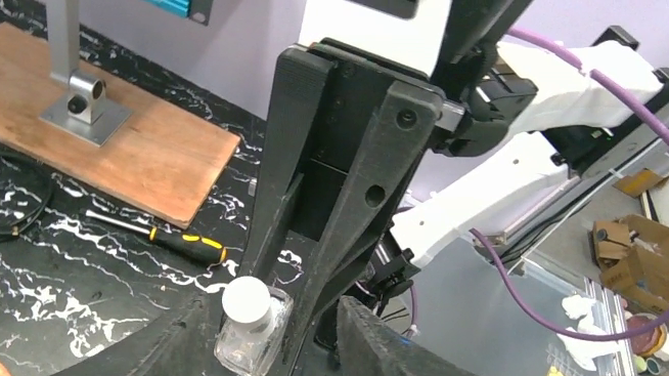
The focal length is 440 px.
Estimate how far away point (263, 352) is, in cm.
16.7
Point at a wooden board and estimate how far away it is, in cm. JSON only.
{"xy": [157, 166], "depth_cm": 67.0}
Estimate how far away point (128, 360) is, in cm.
8.7
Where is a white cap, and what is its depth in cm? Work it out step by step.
Location: (248, 294)
Edges: (246, 277), (246, 328)
Size in pixels = 328 - 277 = 51 px
Actual size: about 1.7 cm
Distance = focal length * actual size / size in pixels = 440 * 1.7 / 51 = 14.7 cm
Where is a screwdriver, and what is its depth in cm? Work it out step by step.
Location: (199, 248)
Edges: (91, 210), (225, 257)
Size in pixels = sqrt((225 - 91)^2 + (257 - 210)^2) = 142 px
Actual size: about 19.5 cm
Distance = focal length * actual size / size in pixels = 440 * 19.5 / 142 = 60.4 cm
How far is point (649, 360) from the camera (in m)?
2.003
